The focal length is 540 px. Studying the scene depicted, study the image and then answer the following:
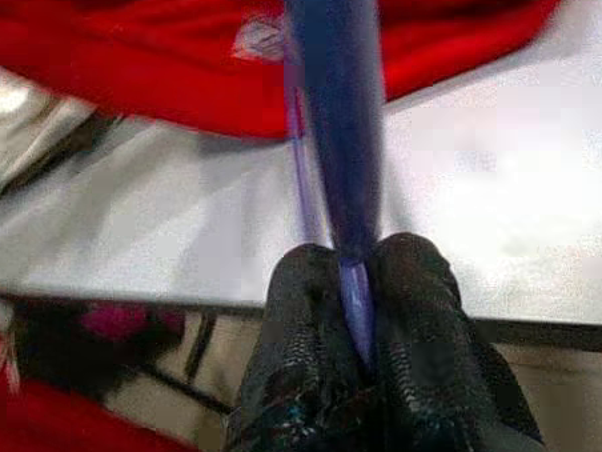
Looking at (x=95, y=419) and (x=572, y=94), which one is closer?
(x=572, y=94)

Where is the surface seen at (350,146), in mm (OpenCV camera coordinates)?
(6, -10, 64)

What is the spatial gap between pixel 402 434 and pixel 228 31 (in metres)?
0.21

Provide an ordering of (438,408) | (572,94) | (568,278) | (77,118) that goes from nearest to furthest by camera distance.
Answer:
(438,408), (568,278), (572,94), (77,118)

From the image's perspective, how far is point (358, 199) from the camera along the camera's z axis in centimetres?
7.0

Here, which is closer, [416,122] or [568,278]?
[568,278]

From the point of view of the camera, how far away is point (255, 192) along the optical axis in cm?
26.9

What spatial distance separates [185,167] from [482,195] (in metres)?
0.18

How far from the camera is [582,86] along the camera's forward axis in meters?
0.20

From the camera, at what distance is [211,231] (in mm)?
269

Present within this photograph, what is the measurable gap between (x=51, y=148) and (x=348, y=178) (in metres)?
0.40

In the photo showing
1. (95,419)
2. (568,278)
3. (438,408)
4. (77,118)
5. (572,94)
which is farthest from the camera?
(95,419)

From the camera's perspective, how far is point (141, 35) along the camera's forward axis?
0.22m

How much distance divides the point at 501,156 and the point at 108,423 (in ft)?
3.00

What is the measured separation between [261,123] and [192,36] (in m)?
0.05

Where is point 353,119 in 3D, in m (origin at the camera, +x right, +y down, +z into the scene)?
(0.006, -0.013, 0.063)

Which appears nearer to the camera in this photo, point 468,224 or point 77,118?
point 468,224

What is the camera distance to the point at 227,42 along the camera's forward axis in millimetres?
239

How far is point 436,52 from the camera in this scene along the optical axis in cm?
23.0

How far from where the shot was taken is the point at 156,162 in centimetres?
34.1

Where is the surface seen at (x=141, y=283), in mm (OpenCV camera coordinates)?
(-79, 29, 271)

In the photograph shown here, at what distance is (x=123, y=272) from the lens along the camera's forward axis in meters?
0.28

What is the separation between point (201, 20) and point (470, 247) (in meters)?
0.15
